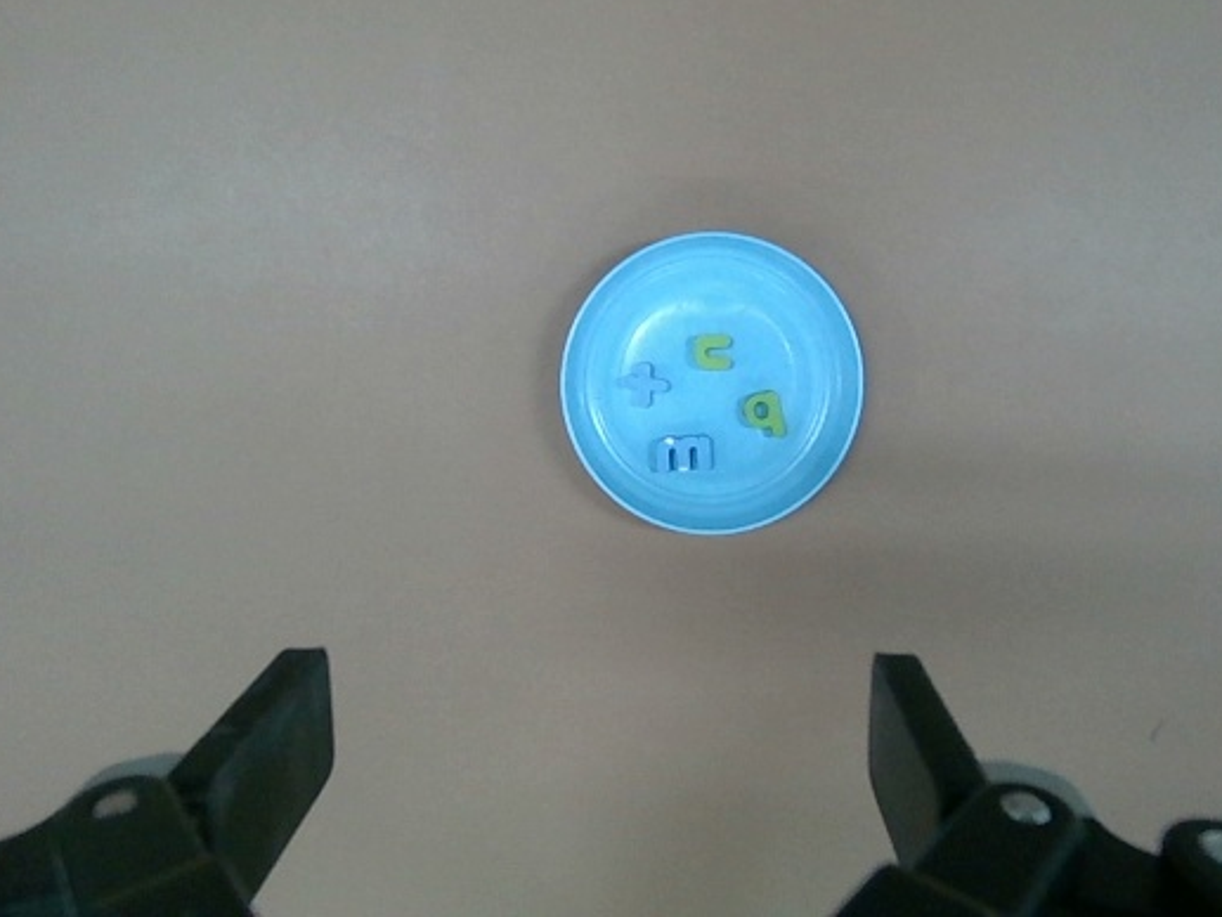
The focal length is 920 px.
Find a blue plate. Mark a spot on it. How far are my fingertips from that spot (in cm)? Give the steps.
Where the fingertips would meet: at (600, 706), depth ≈ 16.4 cm
Blue plate: at (793, 291), depth ≈ 61.5 cm
Forward = object depth - fingertip depth = 61.5 - 16.4 = 45.1 cm
Right of the fingertips ≈ 10.1 cm
Down from the fingertips ≈ -10.8 cm
Distance = sqrt(forward^2 + right^2 + down^2) = sqrt(45.1^2 + 10.1^2 + (-10.8)^2) = 47.5 cm
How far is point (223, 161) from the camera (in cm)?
60.0
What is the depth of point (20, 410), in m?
0.601
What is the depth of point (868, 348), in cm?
63.1
